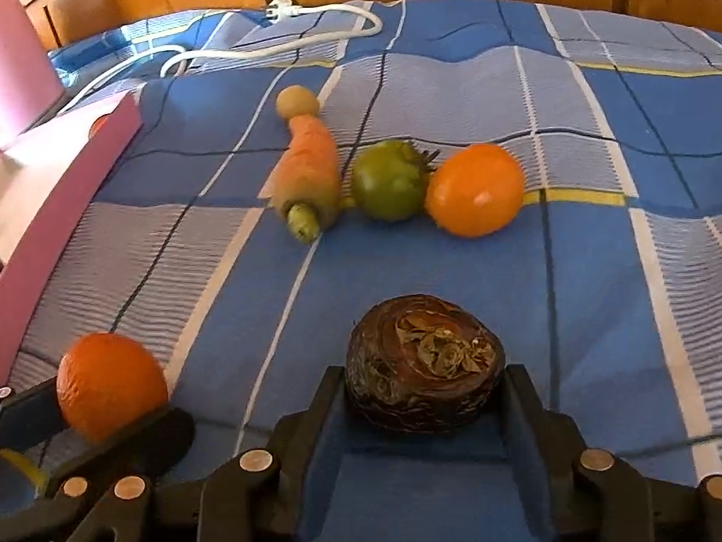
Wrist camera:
In a coordinate system for this image where y increases upward, would the dark brown wrinkled fruit at <425, 365> get a lower y value than the carrot? Answer: yes
Were the dark brown wrinkled fruit at <425, 365> swapped with the carrot, would the dark brown wrinkled fruit at <425, 365> move toward the left side of the frame? Answer: yes
To widen the gap between the carrot and the dark brown wrinkled fruit at <425, 365> by nudging only the dark brown wrinkled fruit at <425, 365>, which side of the dark brown wrinkled fruit at <425, 365> do you touch, right or left, in the camera's view? Answer: left
Would the orange at <476, 190> lead if the orange at <476, 190> and the dark brown wrinkled fruit at <425, 365> got reeled in toward the camera together? Answer: no
